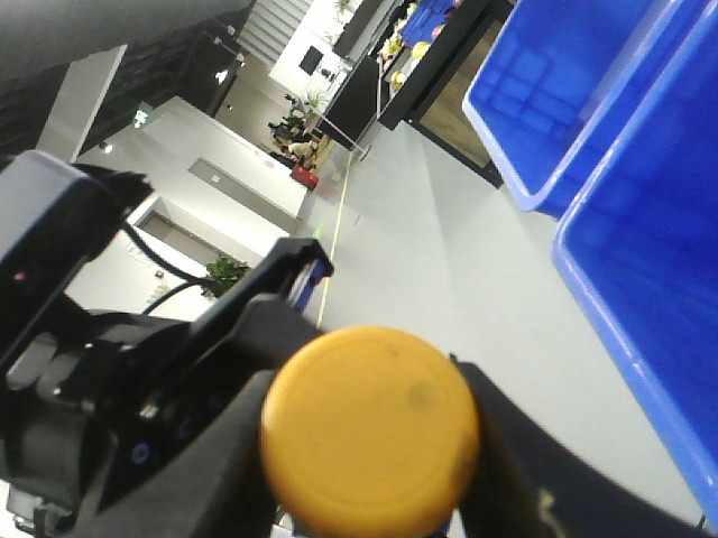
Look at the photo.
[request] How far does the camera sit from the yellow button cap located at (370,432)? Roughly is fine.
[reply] Close to 0.09 metres.
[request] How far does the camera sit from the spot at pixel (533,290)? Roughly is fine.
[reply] Close to 1.96 metres.
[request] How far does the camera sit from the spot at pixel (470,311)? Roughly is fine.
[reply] Close to 2.32 metres.
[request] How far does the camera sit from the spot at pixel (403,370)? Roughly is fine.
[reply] Close to 0.10 metres.
